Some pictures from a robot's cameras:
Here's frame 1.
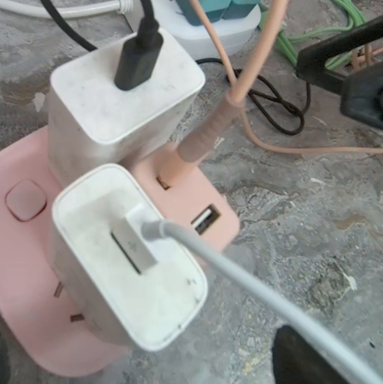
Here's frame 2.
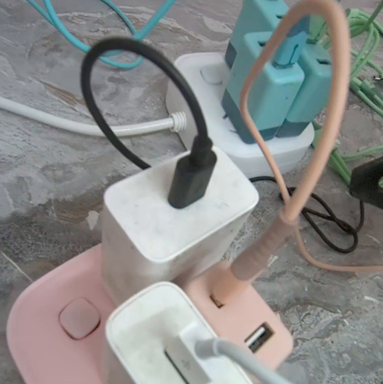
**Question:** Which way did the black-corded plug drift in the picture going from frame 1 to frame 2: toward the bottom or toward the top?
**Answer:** toward the bottom

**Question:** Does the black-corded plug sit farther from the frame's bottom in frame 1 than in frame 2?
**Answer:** yes

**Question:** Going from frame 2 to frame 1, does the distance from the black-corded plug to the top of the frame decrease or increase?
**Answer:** decrease

